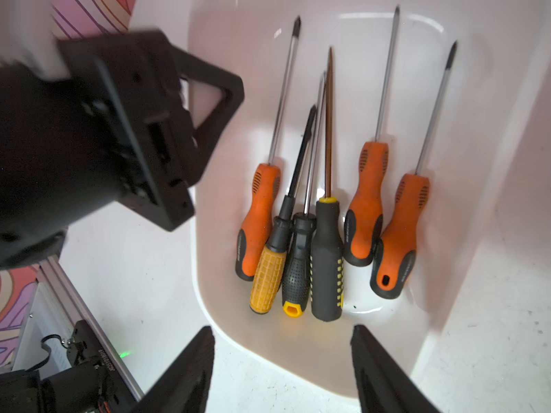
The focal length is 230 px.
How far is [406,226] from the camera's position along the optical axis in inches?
6.10

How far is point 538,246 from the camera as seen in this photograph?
145 millimetres

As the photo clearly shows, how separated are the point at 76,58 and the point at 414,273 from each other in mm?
227

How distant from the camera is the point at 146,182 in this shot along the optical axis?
0.103 meters

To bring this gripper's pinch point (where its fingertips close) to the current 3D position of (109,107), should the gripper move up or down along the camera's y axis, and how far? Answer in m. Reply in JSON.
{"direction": "up", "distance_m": 0.085}

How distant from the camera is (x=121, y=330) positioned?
1.202 feet

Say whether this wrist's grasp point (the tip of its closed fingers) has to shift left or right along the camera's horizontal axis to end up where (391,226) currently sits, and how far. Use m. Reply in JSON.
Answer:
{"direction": "right", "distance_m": 0.077}

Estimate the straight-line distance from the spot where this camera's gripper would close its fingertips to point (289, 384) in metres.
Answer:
0.174

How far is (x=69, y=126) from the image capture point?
9.4 centimetres

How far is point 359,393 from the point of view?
8.5 centimetres

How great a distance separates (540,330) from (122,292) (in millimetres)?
472

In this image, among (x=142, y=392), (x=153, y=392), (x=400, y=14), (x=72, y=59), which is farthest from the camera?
(x=142, y=392)

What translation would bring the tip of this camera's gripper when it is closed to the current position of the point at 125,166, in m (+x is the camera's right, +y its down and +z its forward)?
(-0.072, -0.067, 0.011)

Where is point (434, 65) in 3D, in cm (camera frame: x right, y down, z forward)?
(12.8, -10.6, 17.8)

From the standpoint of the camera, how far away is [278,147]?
0.214 meters

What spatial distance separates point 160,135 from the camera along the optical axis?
0.340 feet

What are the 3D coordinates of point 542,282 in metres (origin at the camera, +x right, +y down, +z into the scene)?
(0.177, 0.047, 0.143)

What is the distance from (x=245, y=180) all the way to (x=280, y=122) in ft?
0.193

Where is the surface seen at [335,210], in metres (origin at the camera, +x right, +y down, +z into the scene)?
(0.047, 0.003, 0.177)

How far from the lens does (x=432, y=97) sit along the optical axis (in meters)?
0.178

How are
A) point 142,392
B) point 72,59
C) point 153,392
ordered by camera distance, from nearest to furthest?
point 153,392, point 72,59, point 142,392

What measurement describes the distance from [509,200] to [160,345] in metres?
0.403

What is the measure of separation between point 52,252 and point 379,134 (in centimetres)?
22.2

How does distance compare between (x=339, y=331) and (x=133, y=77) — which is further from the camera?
(x=339, y=331)

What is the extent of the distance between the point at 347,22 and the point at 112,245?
1.429 ft

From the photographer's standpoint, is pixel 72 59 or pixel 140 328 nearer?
pixel 72 59

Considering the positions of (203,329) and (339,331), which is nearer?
(203,329)
